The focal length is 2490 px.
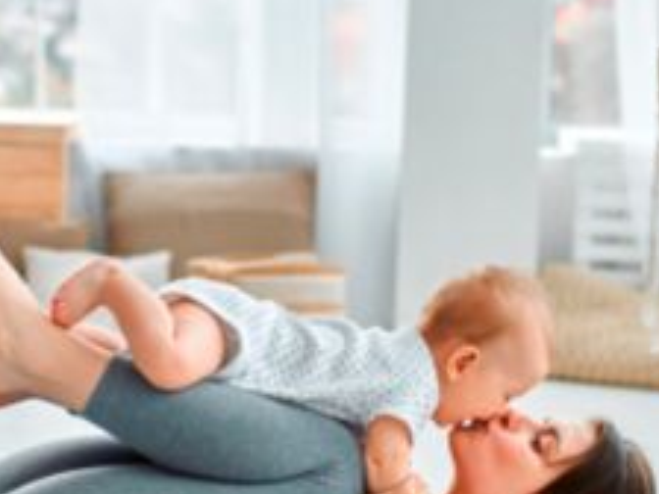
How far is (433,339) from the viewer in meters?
3.22

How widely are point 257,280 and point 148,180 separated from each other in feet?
2.75

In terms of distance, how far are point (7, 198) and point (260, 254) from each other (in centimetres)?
75

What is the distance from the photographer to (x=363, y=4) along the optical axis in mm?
7353

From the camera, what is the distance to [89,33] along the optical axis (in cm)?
736

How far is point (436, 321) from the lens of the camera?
3232 millimetres

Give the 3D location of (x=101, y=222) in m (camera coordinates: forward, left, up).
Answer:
(7.50, 0.69, 0.08)

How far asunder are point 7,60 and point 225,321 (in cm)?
466

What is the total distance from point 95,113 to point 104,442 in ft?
13.6

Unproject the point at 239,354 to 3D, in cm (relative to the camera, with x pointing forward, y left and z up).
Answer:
(311, 11, -13)

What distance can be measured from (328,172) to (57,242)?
2.79 ft

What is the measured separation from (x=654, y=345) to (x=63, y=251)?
6.40ft

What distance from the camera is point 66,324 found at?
9.99 feet

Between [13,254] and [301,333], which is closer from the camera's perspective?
[301,333]

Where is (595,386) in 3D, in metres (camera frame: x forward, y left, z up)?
(6.60, -0.70, -0.37)

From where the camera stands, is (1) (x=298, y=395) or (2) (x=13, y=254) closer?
(1) (x=298, y=395)

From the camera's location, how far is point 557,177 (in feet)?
24.7

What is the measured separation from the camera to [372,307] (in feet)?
24.5

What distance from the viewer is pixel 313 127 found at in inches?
293

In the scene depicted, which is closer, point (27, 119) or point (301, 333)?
point (301, 333)

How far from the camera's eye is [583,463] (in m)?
3.18
